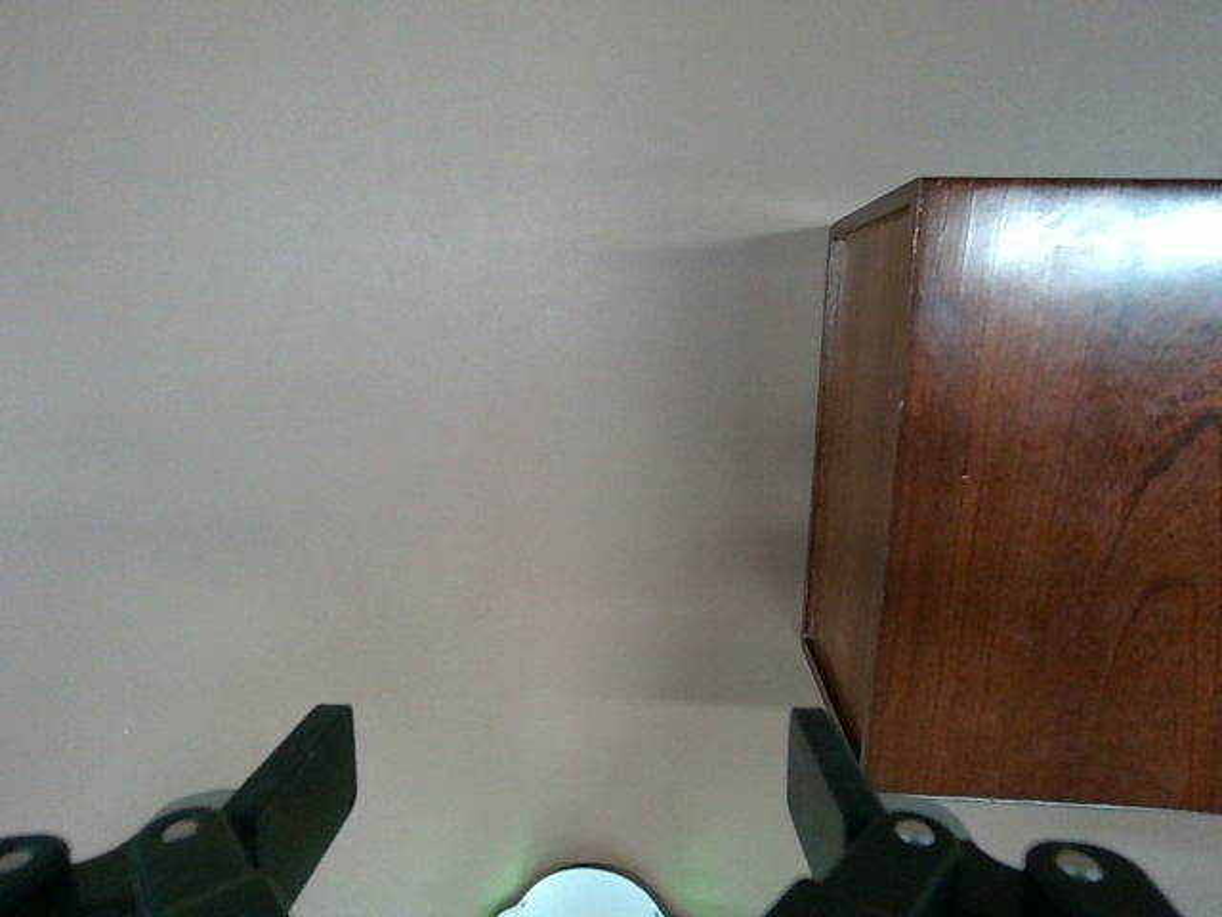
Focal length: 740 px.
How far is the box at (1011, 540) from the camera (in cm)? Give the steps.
Real size ≈ 34.0 cm
Opposite edges: (1011, 180), (1011, 797)
Size in pixels = 797 - 180 = 617 px
Distance = focal length * real size / size in pixels = 740 * 34.0 / 617 = 40.8 cm
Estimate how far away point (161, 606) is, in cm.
67.0
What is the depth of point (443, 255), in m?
0.594
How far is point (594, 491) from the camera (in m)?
0.622
